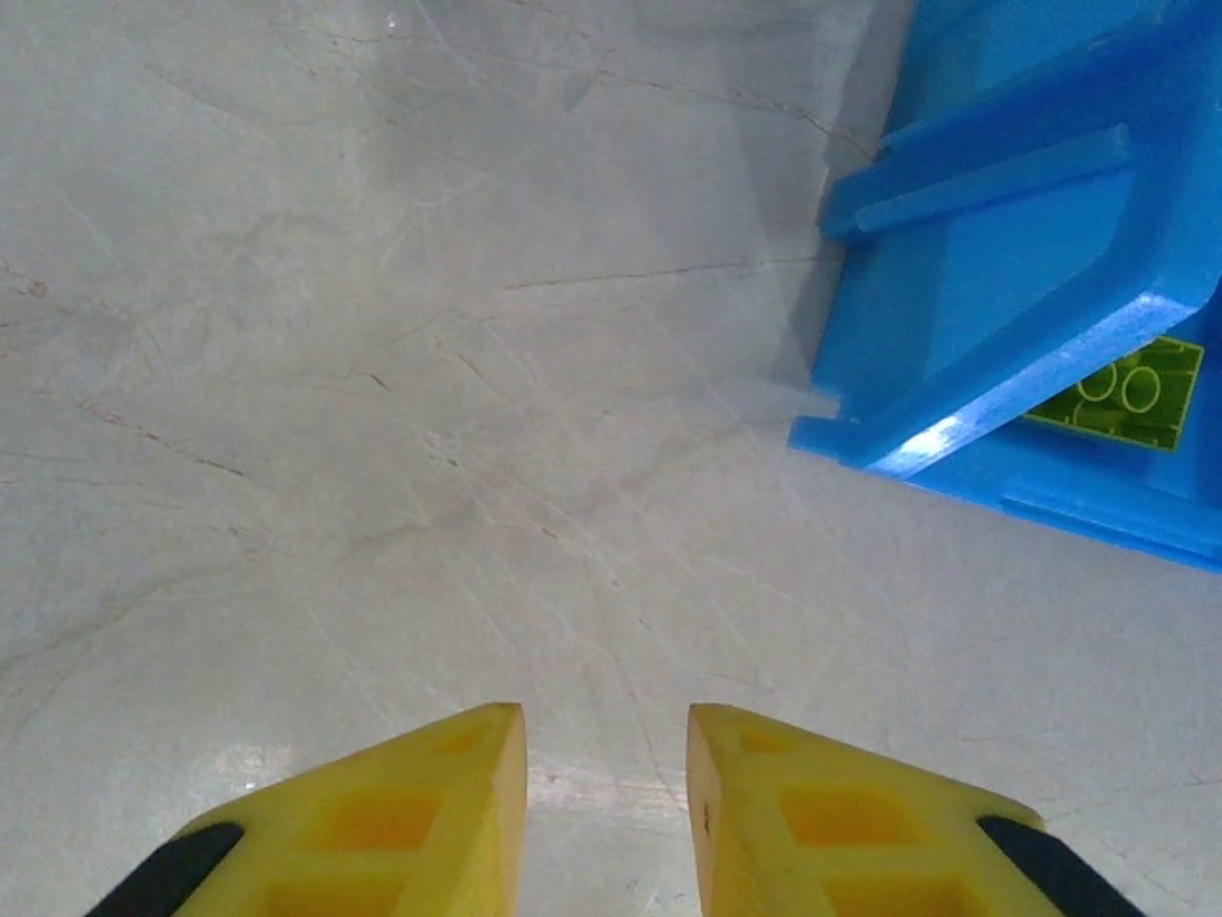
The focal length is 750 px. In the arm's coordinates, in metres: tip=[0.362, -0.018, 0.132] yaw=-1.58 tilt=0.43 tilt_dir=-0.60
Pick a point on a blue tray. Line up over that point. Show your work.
Blue tray: pixel (1033, 224)
Spot straight below the gripper: (499, 553)
Error right in the image ≈ 0.088 m
Error up in the image ≈ 0.073 m
Image right, in the arm's axes = (cos(yaw), sin(yaw)) = (cos(-1.58), sin(-1.58)) = (-0.009, -1.000)
Image up, in the arm's axes = (-sin(yaw), cos(yaw)) = (1.000, -0.009)
Move = error right * image right + error up * image up = 0.088 * (-0.009, -1.000) + 0.073 * (1.000, -0.009) = (0.072, -0.089) m
New position = tip + move = (0.362, -0.018) + (0.072, -0.089) = (0.434, -0.107) m
Length of the move = sqrt(0.072^2 + (-0.089)^2) = 0.114 m
Lined up before moving (within 0.02 m)? 0.114 >= 0.02, so no
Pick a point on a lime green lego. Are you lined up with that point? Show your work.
Lime green lego: pixel (1135, 402)
Spot straight below the gripper: (499, 553)
Error right in the image ≈ 0.180 m
Error up in the image ≈ 0.040 m
Image right, in the arm's axes = (cos(yaw), sin(yaw)) = (cos(-1.58), sin(-1.58)) = (-0.009, -1.000)
Image up, in the arm's axes = (-sin(yaw), cos(yaw)) = (1.000, -0.009)
Move = error right * image right + error up * image up = 0.180 * (-0.009, -1.000) + 0.040 * (1.000, -0.009) = (0.038, -0.180) m
New position = tip + move = (0.362, -0.018) + (0.038, -0.180) = (0.400, -0.198) m
Length of the move = sqrt(0.038^2 + (-0.180)^2) = 0.184 m
Lined up (within 0.02 m)? 0.184 >= 0.02, so no
